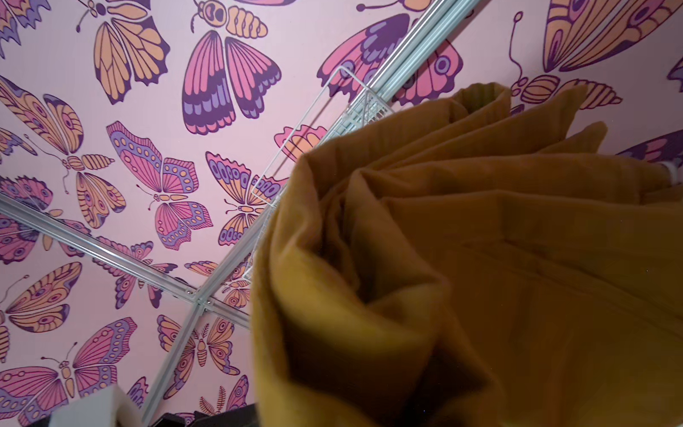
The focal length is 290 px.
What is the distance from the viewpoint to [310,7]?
1.156ft

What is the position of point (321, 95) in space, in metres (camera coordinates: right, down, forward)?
(-0.030, -0.159, 0.421)

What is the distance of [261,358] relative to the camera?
7.3 cm

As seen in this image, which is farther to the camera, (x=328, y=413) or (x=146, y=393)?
(x=146, y=393)

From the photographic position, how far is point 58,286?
0.67m

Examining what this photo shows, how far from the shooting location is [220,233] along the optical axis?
66.4 cm

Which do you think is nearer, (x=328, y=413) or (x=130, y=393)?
(x=328, y=413)

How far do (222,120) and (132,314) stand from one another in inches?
23.98

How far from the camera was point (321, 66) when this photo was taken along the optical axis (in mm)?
396

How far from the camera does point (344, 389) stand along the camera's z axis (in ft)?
0.27

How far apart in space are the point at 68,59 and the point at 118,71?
0.08 metres

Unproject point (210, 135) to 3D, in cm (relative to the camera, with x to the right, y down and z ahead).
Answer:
(-22.9, -12.5, 49.3)

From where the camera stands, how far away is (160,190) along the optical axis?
598mm

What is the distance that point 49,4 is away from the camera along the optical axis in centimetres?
38.9

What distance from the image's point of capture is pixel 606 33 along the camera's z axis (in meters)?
0.33

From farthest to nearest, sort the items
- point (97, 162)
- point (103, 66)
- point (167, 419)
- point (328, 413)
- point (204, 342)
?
point (204, 342) → point (97, 162) → point (103, 66) → point (167, 419) → point (328, 413)

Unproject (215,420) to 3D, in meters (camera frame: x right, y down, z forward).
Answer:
(-0.067, 0.102, 0.144)

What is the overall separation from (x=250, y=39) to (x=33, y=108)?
46.3 centimetres

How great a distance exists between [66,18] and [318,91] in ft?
1.22

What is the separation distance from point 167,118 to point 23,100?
27.8 centimetres

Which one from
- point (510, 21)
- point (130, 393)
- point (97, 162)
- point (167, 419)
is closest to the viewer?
point (167, 419)

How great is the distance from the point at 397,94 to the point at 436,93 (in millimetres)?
50

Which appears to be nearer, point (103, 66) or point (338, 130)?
point (338, 130)
